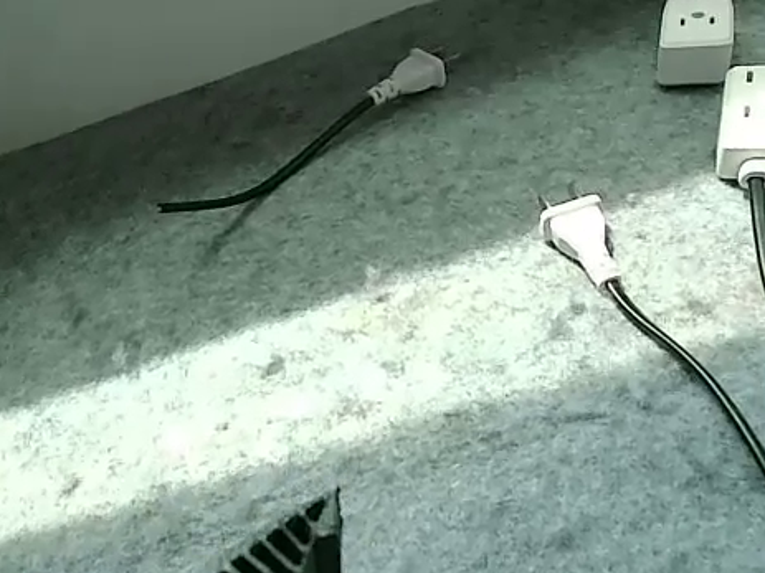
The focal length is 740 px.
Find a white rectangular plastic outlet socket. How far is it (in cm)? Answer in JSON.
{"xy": [764, 98], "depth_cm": 28.5}
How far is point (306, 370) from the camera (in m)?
0.283
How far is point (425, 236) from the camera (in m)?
0.313
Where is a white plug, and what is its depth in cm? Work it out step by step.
Pixel: (694, 56)
Edges: (660, 42), (732, 42)
Span in the image = 732 − 660 = 72 px
Physical span ≈ 2.9 cm
Depth = focal length × physical span / span in the image = 740 × 2.9 / 72 = 29.8 cm
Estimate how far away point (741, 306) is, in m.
0.256
